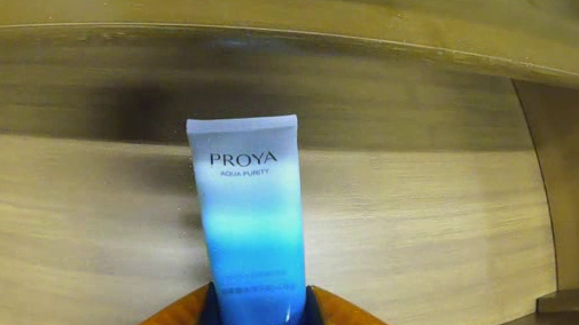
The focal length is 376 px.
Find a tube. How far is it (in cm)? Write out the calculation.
Position in the image: (251, 235)
Endpoints: (209, 254), (304, 248)
Apparent span = sqrt((304 - 209)^2 + (254 - 248)^2) = 95 px
True span: about 3.2 cm
Distance = focal length * true span / apparent span = 376 * 3.2 / 95 = 12.7 cm
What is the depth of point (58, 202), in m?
0.195
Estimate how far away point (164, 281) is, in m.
0.182
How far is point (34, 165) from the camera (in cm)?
20.2
